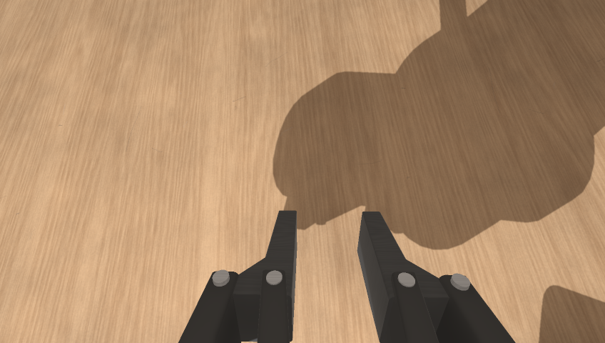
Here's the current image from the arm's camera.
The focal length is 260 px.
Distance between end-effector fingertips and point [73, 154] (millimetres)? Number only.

156

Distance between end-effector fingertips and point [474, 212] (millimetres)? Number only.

72

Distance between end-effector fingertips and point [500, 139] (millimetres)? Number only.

104

